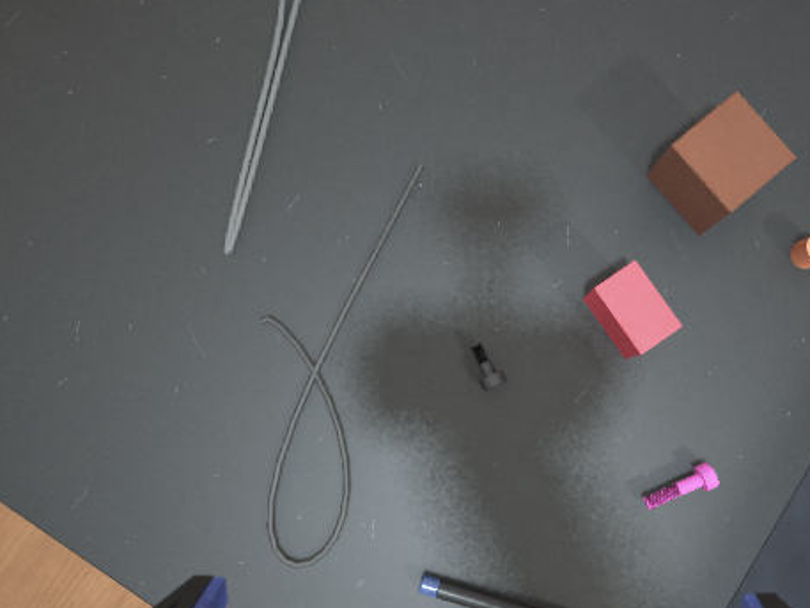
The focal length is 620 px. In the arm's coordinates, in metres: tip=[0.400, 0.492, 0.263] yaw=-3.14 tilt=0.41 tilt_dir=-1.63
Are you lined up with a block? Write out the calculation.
Block: at (631, 311)
Going straight down, the gripper lands at: (476, 459)
Offset right in the picture ≈ 0.083 m
Offset up in the picture ≈ 0.088 m
Picture right, in the arm's axes = (cos(yaw), sin(yaw)) = (cos(-3.14), sin(-3.14)) = (-1.000, -0.002)
Picture up, in the arm's axes = (-sin(yaw), cos(yaw)) = (0.002, -1.000)
Move = offset right × picture right + offset up × picture up = 0.083 × (-1.000, -0.002) + 0.088 × (0.002, -1.000) = (-0.083, -0.088) m
New position = tip + move = (0.400, 0.492) + (-0.083, -0.088) = (0.317, 0.404) m
Length of the move = √((-0.083)² + (-0.088)²) = 0.121 m
Lined up (within 0.02 m)? 0.121 ≥ 0.02, so no
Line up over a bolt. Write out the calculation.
Bolt: at (488, 369)
Going straight down, the gripper lands at: (476, 459)
Offset right in the picture ≈ 0.005 m
Offset up in the picture ≈ 0.054 m
Picture right, in the arm's axes = (cos(yaw), sin(yaw)) = (cos(-3.14), sin(-3.14)) = (-1.000, -0.002)
Picture up, in the arm's axes = (-sin(yaw), cos(yaw)) = (0.002, -1.000)
Move = offset right × picture right + offset up × picture up = 0.005 × (-1.000, -0.002) + 0.054 × (0.002, -1.000) = (-0.005, -0.054) m
New position = tip + move = (0.400, 0.492) + (-0.005, -0.054) = (0.395, 0.438) m
Length of the move = √((-0.005)² + (-0.054)²) = 0.054 m
Lined up already (within 0.02 m)? 0.054 ≥ 0.02, so no
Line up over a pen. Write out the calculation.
Pen: at (504, 607)
Going straight down, the gripper lands at: (476, 459)
Offset right in the picture ≈ 0.019 m
Offset up in the picture ≈ -0.081 m
Picture right, in the arm's axes = (cos(yaw), sin(yaw)) = (cos(-3.14), sin(-3.14)) = (-1.000, -0.002)
Picture up, in the arm's axes = (-sin(yaw), cos(yaw)) = (0.002, -1.000)
Move = offset right × picture right + offset up × picture up = 0.019 × (-1.000, -0.002) + (-0.081) × (0.002, -1.000) = (-0.019, 0.081) m
New position = tip + move = (0.400, 0.492) + (-0.019, 0.081) = (0.381, 0.573) m
Length of the move = √((-0.019)² + 0.081²) = 0.083 m
Lined up already (within 0.02 m)? 0.083 ≥ 0.02, so no
